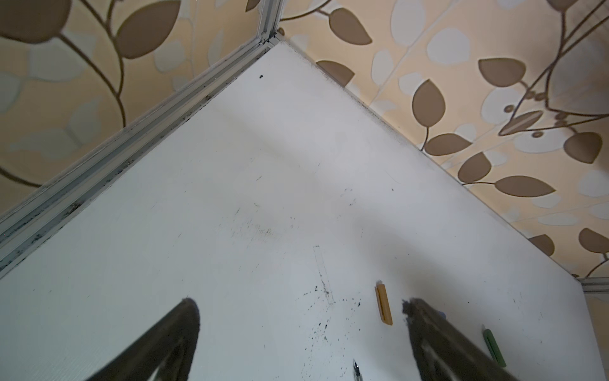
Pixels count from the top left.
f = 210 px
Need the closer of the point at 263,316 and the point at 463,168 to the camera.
point at 263,316
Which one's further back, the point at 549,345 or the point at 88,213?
point at 549,345
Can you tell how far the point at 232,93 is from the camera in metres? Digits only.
0.40
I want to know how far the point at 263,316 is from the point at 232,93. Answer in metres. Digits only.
0.36
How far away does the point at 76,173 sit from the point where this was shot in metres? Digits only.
0.30
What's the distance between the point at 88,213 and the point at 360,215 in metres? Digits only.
0.40
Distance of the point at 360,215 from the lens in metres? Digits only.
0.42
